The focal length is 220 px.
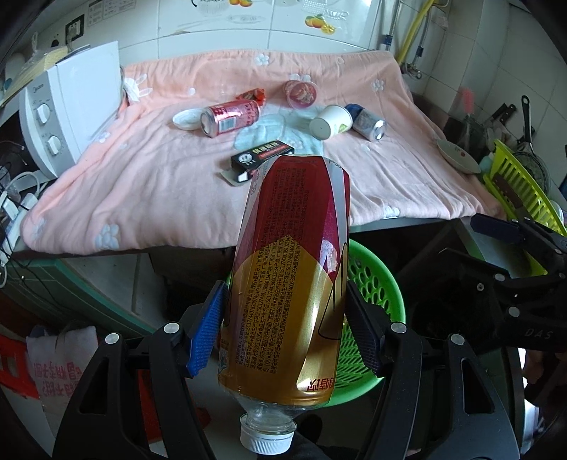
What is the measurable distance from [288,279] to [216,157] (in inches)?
12.23

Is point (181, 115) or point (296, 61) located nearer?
point (181, 115)

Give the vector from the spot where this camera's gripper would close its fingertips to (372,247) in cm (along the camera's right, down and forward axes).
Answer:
(31.5, 3.2, 62.0)

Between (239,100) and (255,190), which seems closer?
(255,190)

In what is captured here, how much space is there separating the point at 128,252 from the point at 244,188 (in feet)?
0.612

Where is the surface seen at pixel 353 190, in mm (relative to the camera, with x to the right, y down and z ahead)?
(108, -60, 331)

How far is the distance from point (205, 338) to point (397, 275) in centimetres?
65.3

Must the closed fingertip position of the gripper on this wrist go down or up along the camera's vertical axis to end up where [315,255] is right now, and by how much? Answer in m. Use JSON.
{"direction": "up", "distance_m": 0.022}

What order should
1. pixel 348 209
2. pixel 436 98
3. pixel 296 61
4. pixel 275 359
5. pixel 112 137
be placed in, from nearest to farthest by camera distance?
1. pixel 275 359
2. pixel 348 209
3. pixel 112 137
4. pixel 296 61
5. pixel 436 98

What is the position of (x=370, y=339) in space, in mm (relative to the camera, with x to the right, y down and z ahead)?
(33, 43, 72)

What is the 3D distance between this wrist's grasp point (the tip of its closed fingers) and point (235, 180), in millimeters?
221

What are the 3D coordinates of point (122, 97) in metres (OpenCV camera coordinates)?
(-0.445, -0.359, 0.388)

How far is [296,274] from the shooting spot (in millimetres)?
96

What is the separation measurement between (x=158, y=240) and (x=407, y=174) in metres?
0.465

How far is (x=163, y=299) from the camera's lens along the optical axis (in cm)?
72.9

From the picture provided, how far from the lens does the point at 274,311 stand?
0.294ft

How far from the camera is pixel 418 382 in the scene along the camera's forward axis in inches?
1.74

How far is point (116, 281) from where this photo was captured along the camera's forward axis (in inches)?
17.04

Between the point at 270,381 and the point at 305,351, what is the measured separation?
2.0 centimetres

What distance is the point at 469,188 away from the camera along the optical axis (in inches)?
16.84

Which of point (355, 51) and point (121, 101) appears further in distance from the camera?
point (355, 51)

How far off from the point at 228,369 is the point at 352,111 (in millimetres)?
550

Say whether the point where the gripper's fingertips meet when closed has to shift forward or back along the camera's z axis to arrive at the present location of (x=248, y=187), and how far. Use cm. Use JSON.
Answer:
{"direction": "forward", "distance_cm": 17.5}

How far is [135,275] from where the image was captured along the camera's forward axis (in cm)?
54.5

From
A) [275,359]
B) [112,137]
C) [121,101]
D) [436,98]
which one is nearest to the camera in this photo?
[275,359]

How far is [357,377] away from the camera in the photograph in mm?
246

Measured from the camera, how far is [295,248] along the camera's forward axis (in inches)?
4.00
